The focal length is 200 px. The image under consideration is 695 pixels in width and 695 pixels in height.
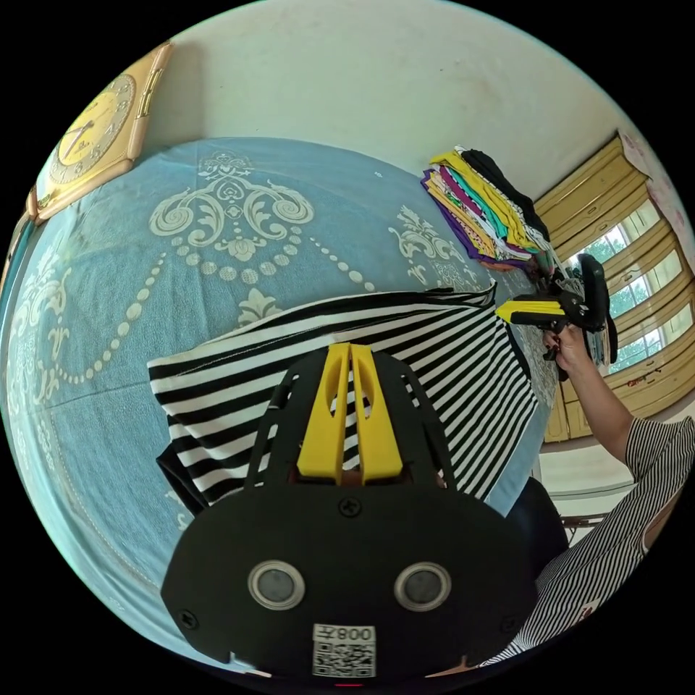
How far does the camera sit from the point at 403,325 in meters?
0.299

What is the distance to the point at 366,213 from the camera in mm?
382

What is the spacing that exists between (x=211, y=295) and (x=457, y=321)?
40.9 centimetres

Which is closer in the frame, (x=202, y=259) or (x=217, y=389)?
(x=217, y=389)

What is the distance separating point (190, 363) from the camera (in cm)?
16.6

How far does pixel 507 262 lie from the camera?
1.899 ft

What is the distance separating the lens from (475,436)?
0.294 metres

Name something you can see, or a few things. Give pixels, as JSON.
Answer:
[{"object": "blue patterned cloth", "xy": [108, 405]}, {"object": "gold clock", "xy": [94, 130]}]

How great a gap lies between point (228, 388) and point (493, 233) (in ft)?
2.545

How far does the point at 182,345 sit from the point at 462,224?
0.822m

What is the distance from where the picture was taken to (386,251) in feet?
1.197

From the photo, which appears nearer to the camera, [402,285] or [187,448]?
[187,448]

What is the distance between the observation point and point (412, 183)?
1.918ft

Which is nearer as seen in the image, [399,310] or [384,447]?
[384,447]

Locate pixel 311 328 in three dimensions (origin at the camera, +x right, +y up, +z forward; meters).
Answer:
(-0.044, 0.029, 0.233)

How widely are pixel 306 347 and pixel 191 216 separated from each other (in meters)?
0.287

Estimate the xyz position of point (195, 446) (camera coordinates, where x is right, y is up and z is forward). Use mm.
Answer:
(-134, -81, 135)

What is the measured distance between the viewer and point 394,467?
62 millimetres
